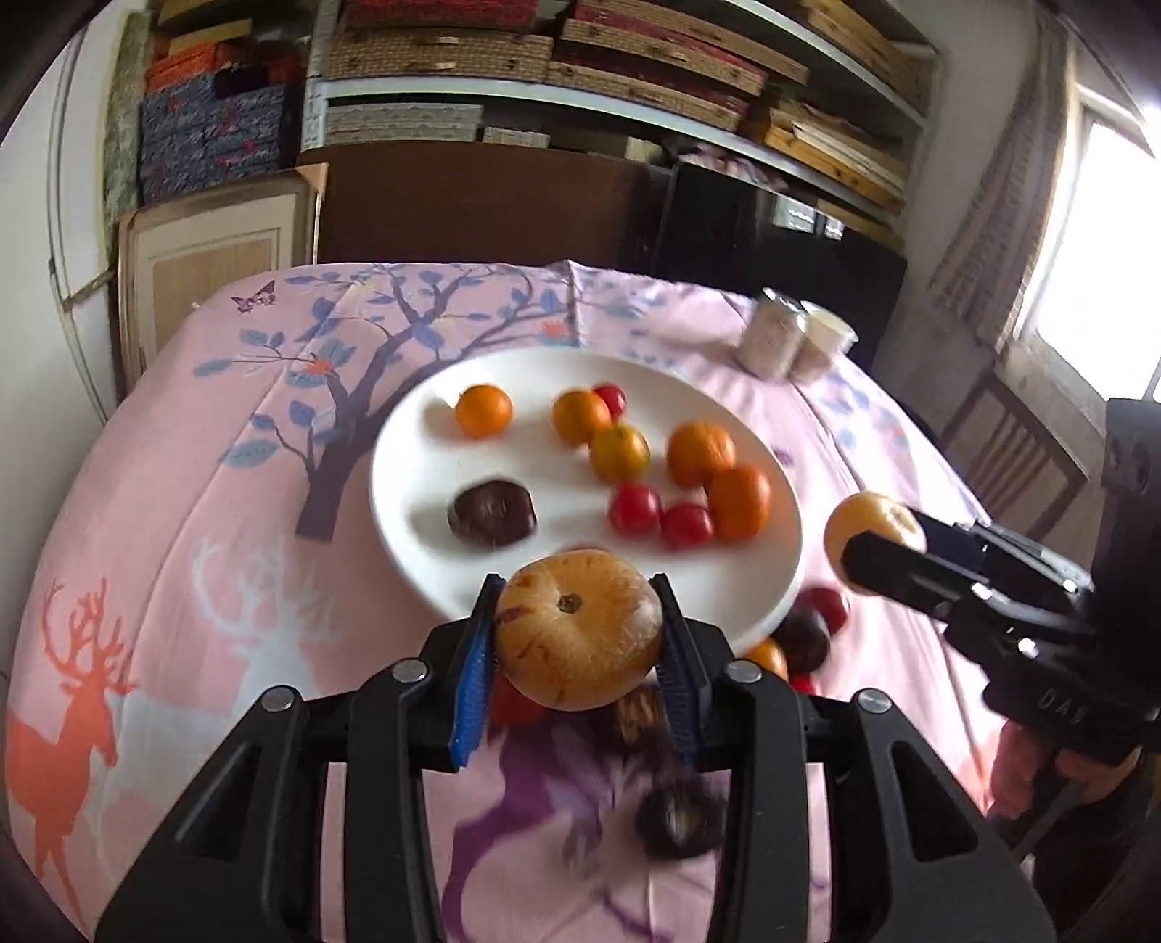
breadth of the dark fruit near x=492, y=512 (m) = 0.04
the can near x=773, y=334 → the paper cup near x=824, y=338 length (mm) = 68
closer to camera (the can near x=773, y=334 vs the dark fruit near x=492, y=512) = dark fruit
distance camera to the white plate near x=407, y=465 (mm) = 239
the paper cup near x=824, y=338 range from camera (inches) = 17
